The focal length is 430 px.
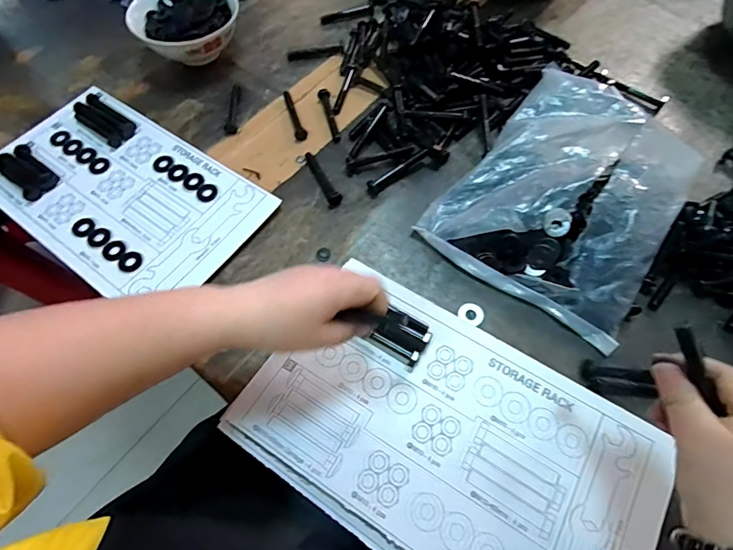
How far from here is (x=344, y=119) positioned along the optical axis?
545mm

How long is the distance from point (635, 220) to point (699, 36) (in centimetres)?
43.0

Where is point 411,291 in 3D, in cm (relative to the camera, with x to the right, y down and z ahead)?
(4.5, 1.7, 43.0)

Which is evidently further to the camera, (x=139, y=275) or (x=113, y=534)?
(x=139, y=275)

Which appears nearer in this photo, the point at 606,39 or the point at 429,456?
the point at 429,456

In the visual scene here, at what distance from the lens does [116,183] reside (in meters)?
0.498

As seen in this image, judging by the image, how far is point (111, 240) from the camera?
461 millimetres

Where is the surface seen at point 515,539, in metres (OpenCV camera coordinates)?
(0.113, 0.202, 0.325)

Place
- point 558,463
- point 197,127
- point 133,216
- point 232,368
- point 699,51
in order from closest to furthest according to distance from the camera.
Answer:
1. point 558,463
2. point 232,368
3. point 133,216
4. point 197,127
5. point 699,51

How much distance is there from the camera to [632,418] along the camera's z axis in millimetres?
365

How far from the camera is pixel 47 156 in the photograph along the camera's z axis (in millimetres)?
523

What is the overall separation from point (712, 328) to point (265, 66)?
0.613 meters

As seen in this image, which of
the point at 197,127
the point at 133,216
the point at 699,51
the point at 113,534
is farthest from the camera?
the point at 699,51

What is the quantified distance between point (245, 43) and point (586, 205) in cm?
51.7

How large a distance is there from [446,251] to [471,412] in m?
0.160

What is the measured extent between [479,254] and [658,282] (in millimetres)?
183

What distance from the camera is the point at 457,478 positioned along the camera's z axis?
0.344 meters

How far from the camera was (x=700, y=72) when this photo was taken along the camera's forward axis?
0.581 metres

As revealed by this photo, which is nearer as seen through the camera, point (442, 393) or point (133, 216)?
point (442, 393)

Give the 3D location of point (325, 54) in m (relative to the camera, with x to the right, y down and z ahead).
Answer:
(-0.058, -0.311, 0.603)

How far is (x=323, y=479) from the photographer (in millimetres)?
343

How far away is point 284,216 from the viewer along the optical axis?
474 mm

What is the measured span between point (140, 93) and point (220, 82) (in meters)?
0.104
